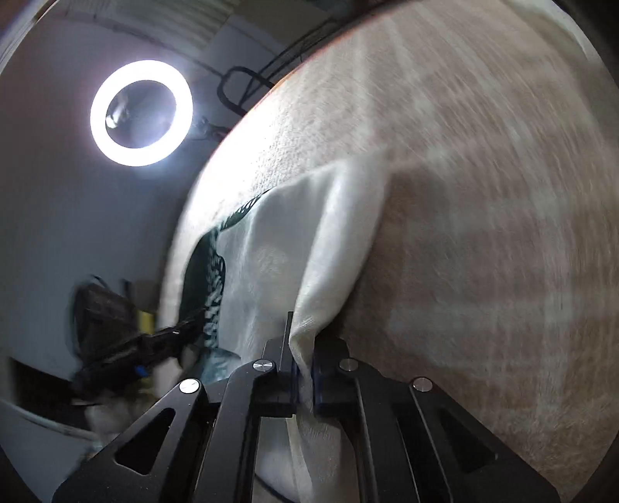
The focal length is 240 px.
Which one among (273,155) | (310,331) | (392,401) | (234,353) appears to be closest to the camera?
(392,401)

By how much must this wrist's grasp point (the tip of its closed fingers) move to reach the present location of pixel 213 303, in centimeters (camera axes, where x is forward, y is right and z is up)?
(5.7, -7.7, -0.2)

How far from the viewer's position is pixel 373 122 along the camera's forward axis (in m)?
0.13

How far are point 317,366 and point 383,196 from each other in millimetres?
81

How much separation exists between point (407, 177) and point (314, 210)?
54 mm

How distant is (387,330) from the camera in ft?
0.31

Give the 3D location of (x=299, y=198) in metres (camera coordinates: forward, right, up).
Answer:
(0.140, -0.003, 0.036)

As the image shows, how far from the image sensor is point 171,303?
0.45m

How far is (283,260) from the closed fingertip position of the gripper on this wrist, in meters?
0.04

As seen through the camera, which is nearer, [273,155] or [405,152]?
[405,152]

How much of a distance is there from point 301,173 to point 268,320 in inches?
4.50

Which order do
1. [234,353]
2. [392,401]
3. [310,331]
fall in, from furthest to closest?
[234,353] > [310,331] > [392,401]

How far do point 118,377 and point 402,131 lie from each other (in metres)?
0.29

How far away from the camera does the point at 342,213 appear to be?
0.351 feet

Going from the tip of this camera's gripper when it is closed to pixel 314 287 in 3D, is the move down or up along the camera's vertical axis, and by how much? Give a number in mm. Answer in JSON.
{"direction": "up", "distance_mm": 24}

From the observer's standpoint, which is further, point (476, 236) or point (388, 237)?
point (388, 237)

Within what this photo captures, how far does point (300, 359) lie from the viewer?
0.09 meters

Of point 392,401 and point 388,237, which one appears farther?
point 388,237

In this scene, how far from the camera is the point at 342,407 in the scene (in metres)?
0.07

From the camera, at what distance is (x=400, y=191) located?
0.11 metres

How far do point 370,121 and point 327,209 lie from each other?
0.249ft

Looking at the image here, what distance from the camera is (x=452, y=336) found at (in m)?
0.07

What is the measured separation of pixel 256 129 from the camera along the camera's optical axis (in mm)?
313

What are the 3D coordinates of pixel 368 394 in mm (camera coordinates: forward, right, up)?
(63, 20, -42)

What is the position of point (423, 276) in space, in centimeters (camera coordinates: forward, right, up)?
(8.8, 4.9, -0.7)

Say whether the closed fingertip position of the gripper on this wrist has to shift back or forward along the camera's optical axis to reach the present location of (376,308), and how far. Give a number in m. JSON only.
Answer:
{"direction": "back", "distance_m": 0.029}

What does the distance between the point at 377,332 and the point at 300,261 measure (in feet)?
0.19
